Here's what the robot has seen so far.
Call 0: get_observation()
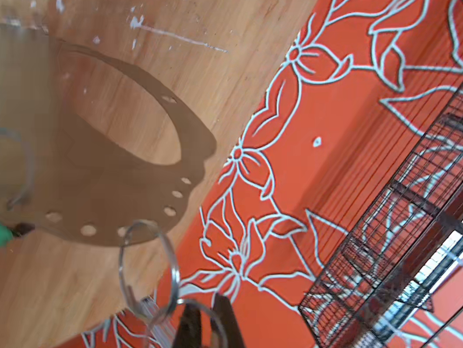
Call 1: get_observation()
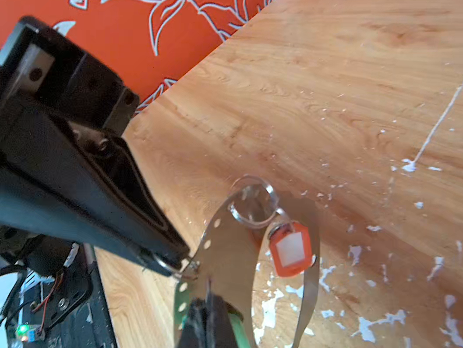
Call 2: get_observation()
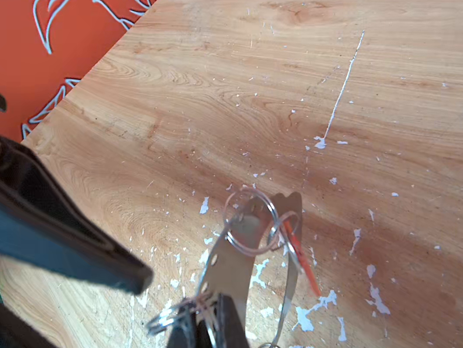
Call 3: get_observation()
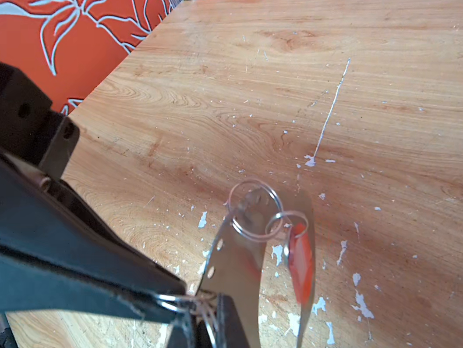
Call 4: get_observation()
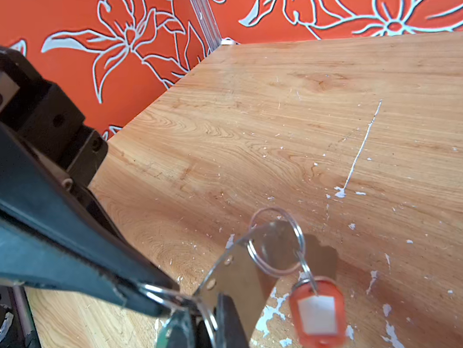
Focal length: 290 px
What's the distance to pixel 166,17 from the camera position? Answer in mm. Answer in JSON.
{"value_mm": 800}
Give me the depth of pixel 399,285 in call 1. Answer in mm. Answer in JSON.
{"value_mm": 260}
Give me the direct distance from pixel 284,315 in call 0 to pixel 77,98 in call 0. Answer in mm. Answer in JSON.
{"value_mm": 569}
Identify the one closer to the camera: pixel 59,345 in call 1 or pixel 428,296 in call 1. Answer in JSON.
{"value": "pixel 428,296 in call 1"}
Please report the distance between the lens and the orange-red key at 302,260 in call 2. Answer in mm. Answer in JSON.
{"value_mm": 259}
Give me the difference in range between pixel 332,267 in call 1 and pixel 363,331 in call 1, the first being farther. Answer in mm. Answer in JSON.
{"value_mm": 40}
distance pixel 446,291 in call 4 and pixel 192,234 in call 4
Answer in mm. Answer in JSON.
{"value_mm": 264}
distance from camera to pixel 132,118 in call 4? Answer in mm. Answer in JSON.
{"value_mm": 800}
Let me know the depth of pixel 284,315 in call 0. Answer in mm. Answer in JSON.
{"value_mm": 651}
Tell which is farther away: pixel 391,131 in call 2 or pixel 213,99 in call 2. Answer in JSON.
{"value": "pixel 213,99 in call 2"}
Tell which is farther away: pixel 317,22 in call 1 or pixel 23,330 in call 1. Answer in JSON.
{"value": "pixel 317,22 in call 1"}
